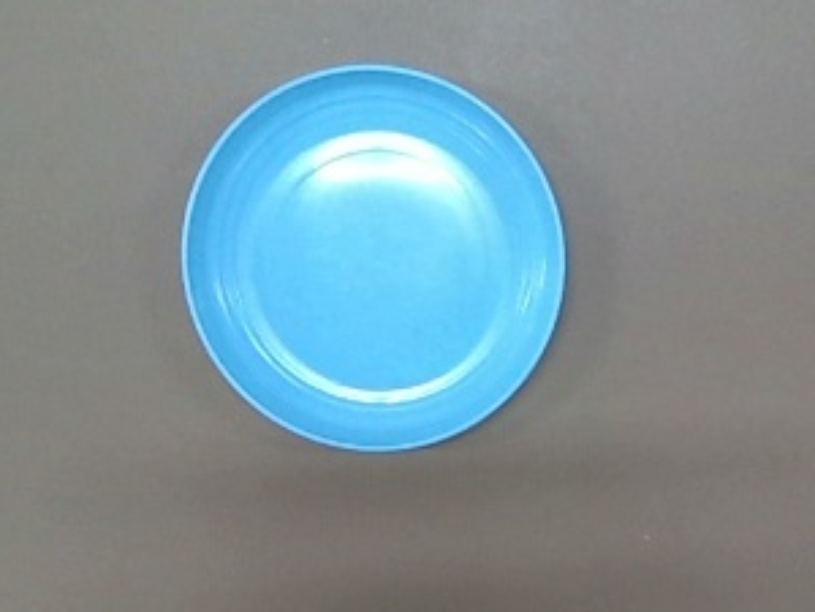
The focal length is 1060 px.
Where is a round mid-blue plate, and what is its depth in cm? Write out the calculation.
Location: (370, 238)
Edges: (373, 66), (373, 450)
Size in pixels = 450 − 66 = 384 px
Real size ≈ 19.8 cm
Depth = focal length × real size / size in pixels = 1060 × 19.8 / 384 = 54.7 cm
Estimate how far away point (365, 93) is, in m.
0.540
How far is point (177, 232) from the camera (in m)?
0.564
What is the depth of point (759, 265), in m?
0.567
